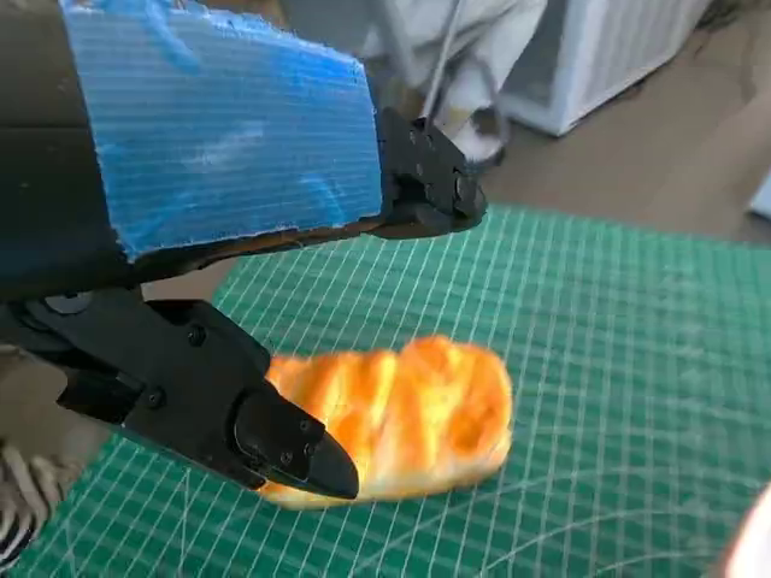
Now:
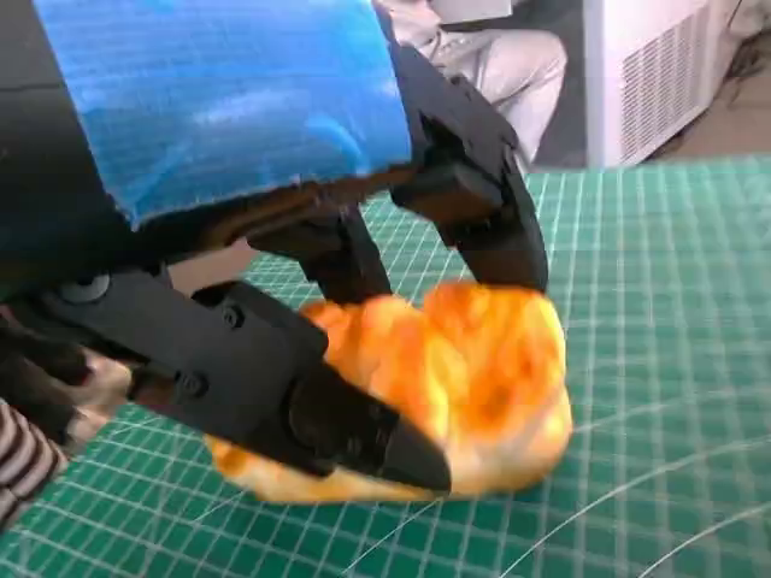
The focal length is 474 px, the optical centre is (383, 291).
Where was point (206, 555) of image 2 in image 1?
[233, 558]
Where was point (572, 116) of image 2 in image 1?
[546, 47]
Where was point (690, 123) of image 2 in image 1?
[654, 71]
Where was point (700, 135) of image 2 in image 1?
[659, 87]
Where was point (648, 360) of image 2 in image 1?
[575, 429]
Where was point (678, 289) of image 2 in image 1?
[608, 365]
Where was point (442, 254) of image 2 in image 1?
[424, 285]
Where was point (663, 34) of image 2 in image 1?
out of view
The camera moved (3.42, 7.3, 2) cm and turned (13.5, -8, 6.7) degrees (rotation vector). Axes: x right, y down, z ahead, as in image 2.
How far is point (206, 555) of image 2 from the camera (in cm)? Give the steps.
Match in image 1: (233, 558)
Lens distortion: small
Corrected for the turn = (233, 558) rotated by (-13.5, 8, -6.7) degrees = (326, 734)
Disparity in y = 734 − 555 = 179 px
Pixels from centre = 734 − 291 = 443 px
Depth = (focal length × move down − pixels from centre × move ahead) ÷ disparity = (474 × 7.3 − 443 × 2) ÷ 179 = (3460.2 − 886) ÷ 179 = 2574.2 ÷ 179 = 14.4 cm
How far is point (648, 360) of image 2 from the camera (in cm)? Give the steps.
Match in image 1: (575, 429)
Lens distortion: small
Corrected for the turn = (575, 429) rotated by (-13.5, 8, -6.7) degrees = (708, 545)
Disparity in y = 545 − 360 = 185 px
Pixels from centre = 545 − 291 = 254 px
Depth = (focal length × move down − pixels from centre × move ahead) ÷ disparity = (474 × 7.3 − 254 × 2) ÷ 185 = (3460.2 − 508) ÷ 185 = 2952.2 ÷ 185 = 16.0 cm
